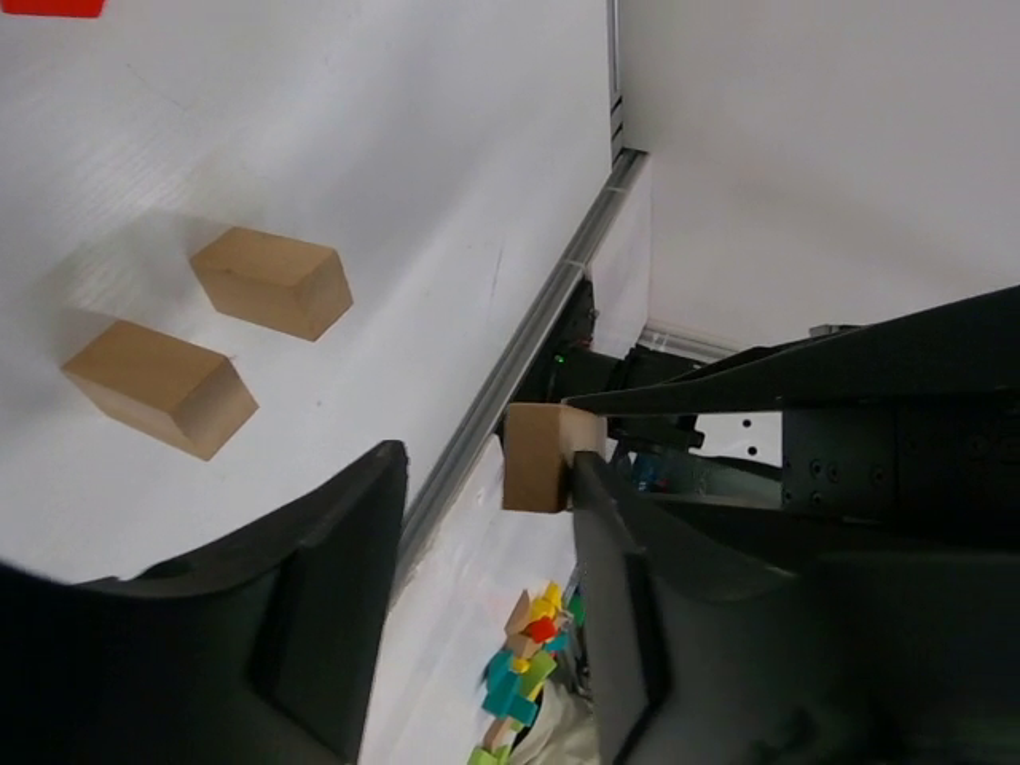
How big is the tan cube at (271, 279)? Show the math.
Real size ~ 5.7 cm
Opposite edges: (194, 255), (351, 304)
Size in pixels = sqrt((351 - 194)**2 + (304 - 255)**2) = 164 px
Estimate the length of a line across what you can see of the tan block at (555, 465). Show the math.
Real size ~ 2.4 cm
Opposite edges: (555, 405), (555, 512)
Size in pixels = 512 - 405 = 107 px
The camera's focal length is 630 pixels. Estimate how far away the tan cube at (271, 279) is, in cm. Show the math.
Distance = focal length * real size / size in pixels = 630 * 5.7 / 164 = 21.9 cm
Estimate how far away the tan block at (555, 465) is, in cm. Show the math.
Distance = focal length * real size / size in pixels = 630 * 2.4 / 107 = 14.1 cm
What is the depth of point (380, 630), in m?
0.13
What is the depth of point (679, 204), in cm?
72.5
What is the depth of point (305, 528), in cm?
9.3
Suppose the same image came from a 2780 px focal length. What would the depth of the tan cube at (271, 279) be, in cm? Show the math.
Distance = focal length * real size / size in pixels = 2780 * 5.7 / 164 = 96.6 cm
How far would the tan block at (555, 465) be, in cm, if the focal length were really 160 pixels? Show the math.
Distance = focal length * real size / size in pixels = 160 * 2.4 / 107 = 3.6 cm
